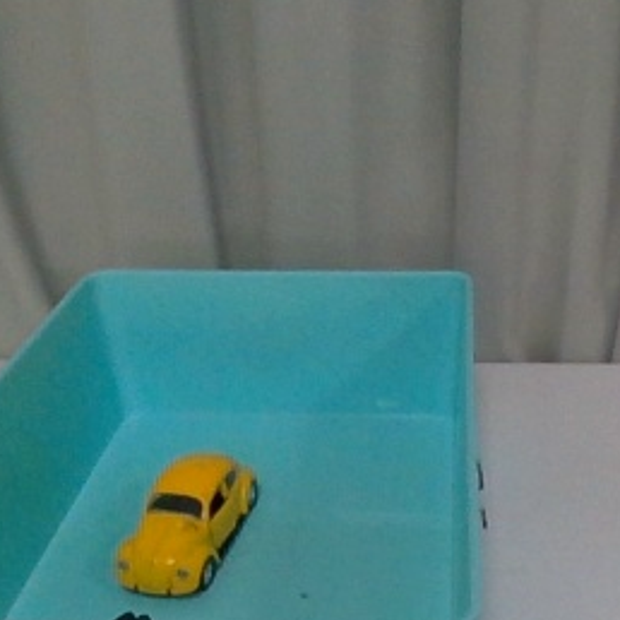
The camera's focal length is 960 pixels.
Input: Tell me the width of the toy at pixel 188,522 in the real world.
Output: 44 mm or so.
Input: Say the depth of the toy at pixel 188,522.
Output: Somewhere near 474 mm.
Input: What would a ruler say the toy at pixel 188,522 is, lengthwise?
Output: It's about 78 mm long.
